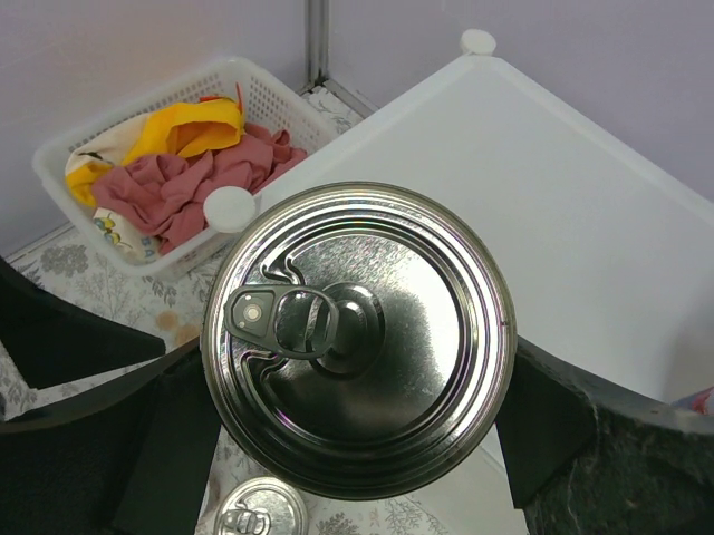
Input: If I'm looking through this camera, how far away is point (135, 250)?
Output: Around 0.525 m.
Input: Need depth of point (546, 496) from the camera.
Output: Around 0.095 m.
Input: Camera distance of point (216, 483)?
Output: Around 0.503 m.
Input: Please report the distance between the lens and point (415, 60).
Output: Around 0.667 m.
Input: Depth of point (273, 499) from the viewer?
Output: Around 0.409 m.
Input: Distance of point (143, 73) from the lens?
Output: Around 0.610 m.
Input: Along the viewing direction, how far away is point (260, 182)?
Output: Around 0.585 m.
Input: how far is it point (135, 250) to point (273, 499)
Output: Around 0.329 m.
